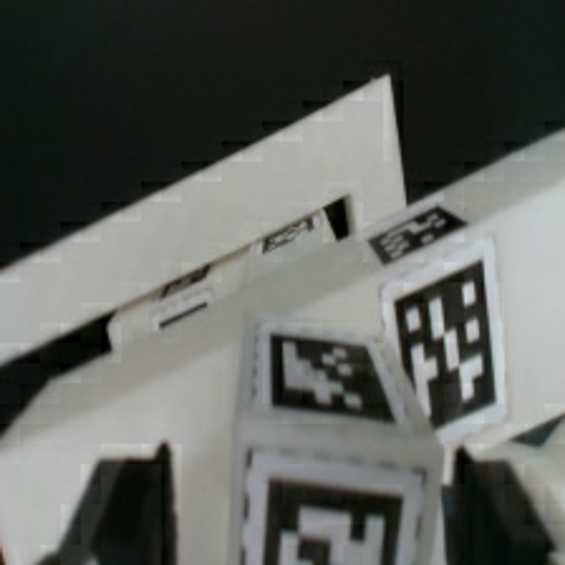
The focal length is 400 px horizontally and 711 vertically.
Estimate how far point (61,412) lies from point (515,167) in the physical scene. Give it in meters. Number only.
0.124
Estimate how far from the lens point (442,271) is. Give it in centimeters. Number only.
9.1
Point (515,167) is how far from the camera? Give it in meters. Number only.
0.109
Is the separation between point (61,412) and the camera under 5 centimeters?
no
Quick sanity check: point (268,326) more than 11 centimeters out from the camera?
no
